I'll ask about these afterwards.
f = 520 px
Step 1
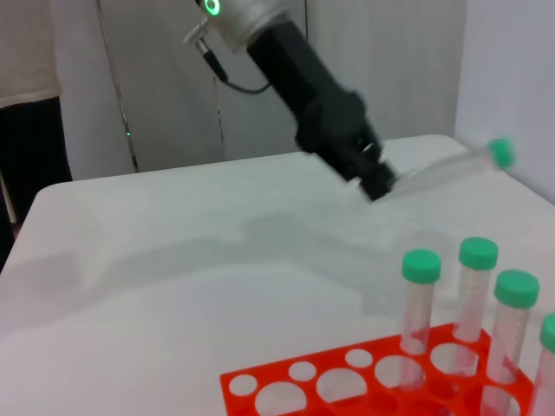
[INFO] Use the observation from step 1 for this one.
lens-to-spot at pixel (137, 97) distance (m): 2.00
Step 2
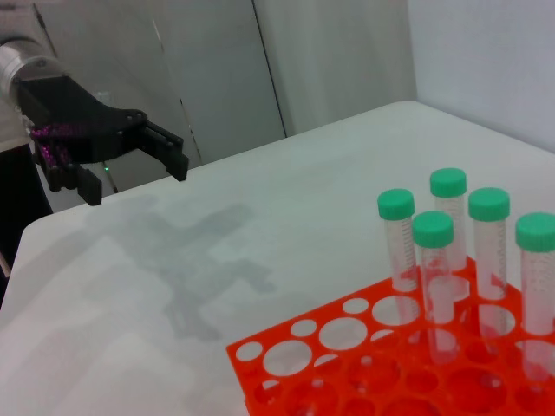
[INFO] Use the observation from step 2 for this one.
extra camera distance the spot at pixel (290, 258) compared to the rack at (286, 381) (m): 0.21
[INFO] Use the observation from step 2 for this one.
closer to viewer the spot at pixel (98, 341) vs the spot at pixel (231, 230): spot at pixel (98, 341)
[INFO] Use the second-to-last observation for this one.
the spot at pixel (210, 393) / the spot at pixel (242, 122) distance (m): 1.87
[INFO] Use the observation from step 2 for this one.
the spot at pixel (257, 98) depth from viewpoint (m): 2.13
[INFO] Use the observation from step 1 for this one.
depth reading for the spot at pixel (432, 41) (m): 1.06
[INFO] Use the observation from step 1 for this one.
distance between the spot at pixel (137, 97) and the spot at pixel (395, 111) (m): 1.11
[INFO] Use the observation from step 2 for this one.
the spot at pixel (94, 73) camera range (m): 1.92
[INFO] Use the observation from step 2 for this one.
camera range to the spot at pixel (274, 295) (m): 0.47
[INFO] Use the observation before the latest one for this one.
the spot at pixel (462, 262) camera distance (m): 0.31
